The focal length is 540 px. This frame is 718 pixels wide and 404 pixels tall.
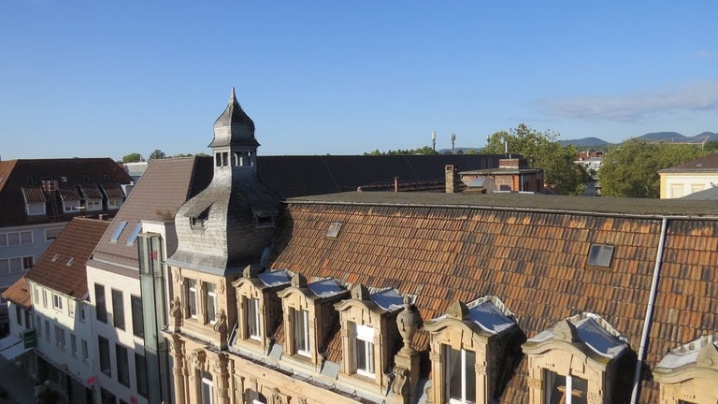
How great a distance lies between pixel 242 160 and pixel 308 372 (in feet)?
32.4

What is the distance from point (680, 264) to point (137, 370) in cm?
2921

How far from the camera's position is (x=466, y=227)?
631 inches

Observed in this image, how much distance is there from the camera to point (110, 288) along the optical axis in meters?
32.8

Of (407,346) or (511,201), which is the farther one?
(511,201)

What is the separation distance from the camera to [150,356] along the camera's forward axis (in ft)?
97.2

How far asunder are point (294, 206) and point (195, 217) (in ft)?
12.6

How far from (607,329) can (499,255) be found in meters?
3.53

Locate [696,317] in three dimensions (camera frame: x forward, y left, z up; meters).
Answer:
(11.07, -6.97, -2.38)

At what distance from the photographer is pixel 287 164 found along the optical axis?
42438 millimetres

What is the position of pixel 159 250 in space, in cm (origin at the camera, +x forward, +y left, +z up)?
(2764, 1028, -248)

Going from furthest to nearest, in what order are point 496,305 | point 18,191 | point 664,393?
point 18,191 → point 496,305 → point 664,393

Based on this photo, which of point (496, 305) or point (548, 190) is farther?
point (548, 190)

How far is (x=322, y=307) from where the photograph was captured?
53.8 feet

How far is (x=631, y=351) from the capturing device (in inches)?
449

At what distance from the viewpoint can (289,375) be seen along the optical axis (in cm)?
1723

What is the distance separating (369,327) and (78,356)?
3034 cm

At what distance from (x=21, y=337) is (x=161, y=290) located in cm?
2354

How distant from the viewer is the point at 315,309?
16234 millimetres

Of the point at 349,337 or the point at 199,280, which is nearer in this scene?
the point at 349,337

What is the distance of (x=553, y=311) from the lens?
12.8 meters

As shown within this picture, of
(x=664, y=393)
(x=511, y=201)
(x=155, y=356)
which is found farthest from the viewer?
(x=155, y=356)

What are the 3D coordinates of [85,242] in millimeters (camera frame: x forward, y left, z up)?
(39062, 19896, -2959)
